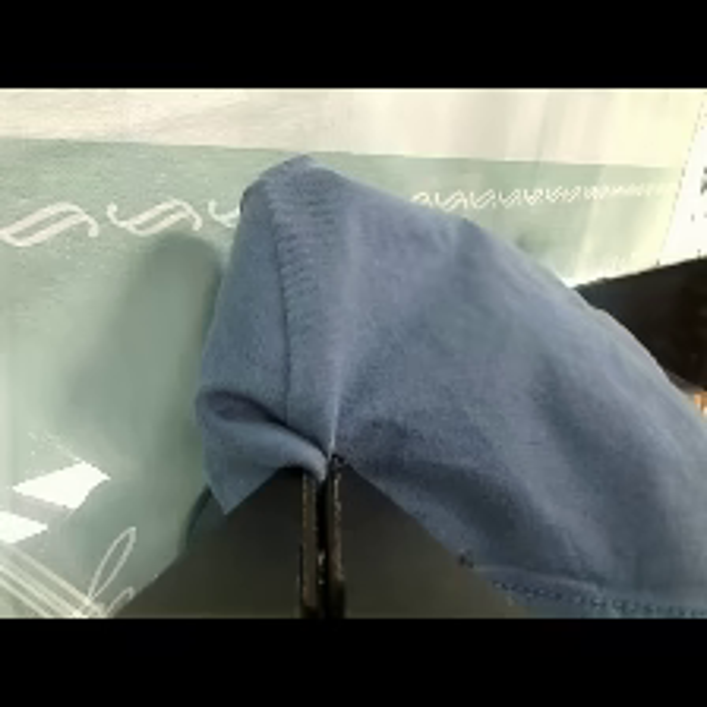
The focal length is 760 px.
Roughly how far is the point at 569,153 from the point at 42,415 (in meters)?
0.368

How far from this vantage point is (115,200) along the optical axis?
0.642 ft

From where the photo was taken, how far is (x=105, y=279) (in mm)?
200

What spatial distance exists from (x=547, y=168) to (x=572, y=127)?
0.124 ft

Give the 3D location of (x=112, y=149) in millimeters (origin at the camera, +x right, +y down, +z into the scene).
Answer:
(-55, -54, 191)

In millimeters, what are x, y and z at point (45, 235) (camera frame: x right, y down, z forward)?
(-68, -31, 182)

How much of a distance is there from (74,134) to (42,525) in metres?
0.103

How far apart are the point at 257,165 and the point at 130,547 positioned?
12.5 centimetres

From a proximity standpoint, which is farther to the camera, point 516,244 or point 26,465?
point 516,244

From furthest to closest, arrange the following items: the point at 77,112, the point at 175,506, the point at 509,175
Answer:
the point at 509,175 → the point at 175,506 → the point at 77,112

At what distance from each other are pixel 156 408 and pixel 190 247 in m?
0.049

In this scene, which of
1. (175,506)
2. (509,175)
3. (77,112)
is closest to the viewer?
(77,112)

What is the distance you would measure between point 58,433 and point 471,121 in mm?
235

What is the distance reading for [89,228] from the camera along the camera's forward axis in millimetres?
192

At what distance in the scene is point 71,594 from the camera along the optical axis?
0.720 ft

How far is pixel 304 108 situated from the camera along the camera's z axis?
0.247 meters

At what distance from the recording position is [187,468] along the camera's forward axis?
0.247 metres

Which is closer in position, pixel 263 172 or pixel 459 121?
pixel 263 172

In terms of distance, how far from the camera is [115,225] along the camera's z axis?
0.198m

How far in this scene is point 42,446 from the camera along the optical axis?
19.8 centimetres

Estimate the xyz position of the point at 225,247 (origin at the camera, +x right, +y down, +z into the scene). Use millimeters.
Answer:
(-32, -37, 235)

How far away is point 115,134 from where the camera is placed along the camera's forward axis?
0.190 m

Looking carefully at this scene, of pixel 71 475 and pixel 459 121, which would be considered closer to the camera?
pixel 71 475
